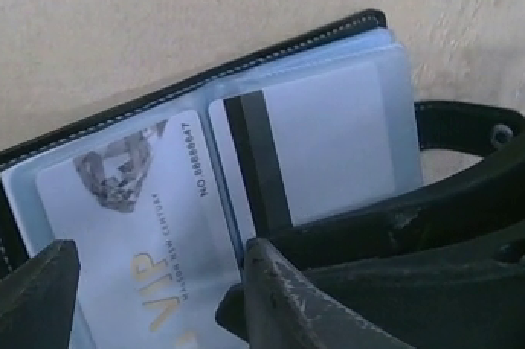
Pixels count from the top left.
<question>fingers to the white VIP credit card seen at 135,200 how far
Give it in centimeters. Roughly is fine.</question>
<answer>3cm</answer>
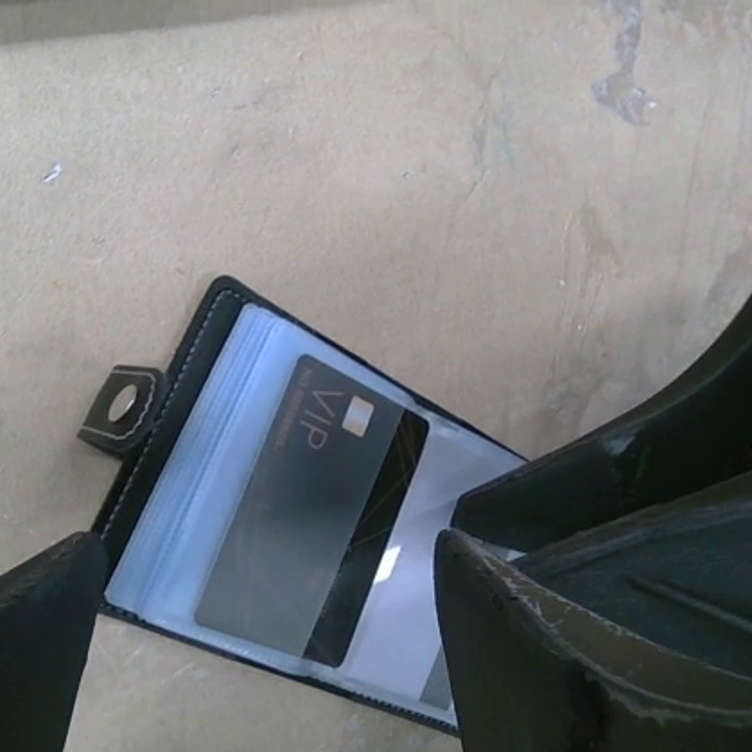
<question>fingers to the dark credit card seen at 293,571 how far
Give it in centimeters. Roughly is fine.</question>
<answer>7cm</answer>
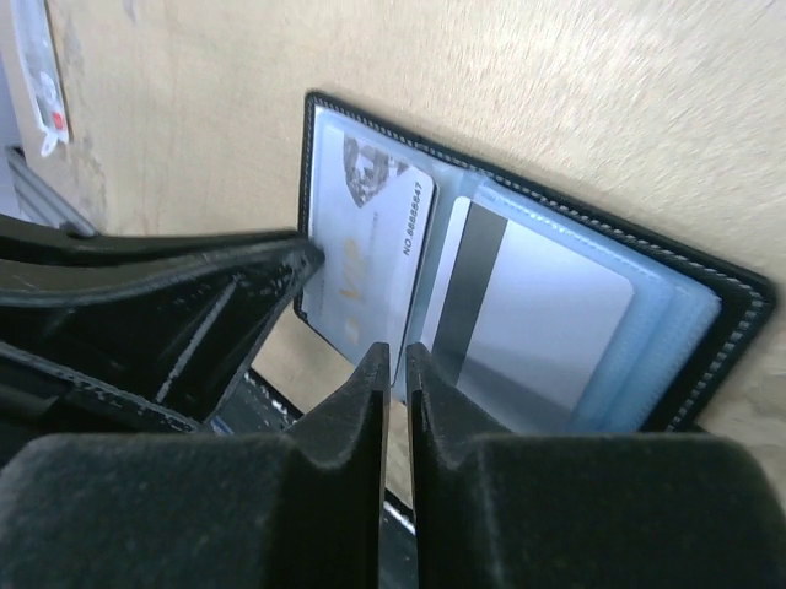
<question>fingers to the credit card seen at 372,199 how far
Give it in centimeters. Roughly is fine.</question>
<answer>5cm</answer>
